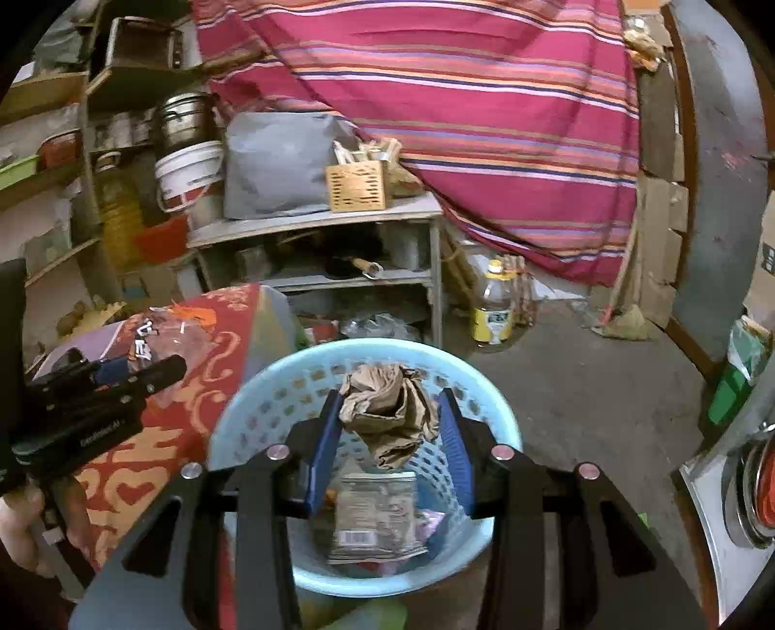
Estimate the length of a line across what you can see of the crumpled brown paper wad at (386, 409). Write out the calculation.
Actual size ≈ 3.8 cm
Edge pixels: (356, 434), (421, 383)
Apparent size = sqrt((421 - 356)^2 + (434 - 383)^2) = 83 px
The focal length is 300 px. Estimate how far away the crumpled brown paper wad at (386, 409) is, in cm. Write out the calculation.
Distance = focal length * actual size / apparent size = 300 * 3.8 / 83 = 13.7 cm
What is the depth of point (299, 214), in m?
0.810
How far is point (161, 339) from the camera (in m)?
0.170
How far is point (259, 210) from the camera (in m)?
0.879
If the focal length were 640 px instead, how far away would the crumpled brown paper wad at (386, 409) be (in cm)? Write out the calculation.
Distance = focal length * actual size / apparent size = 640 * 3.8 / 83 = 29.3 cm
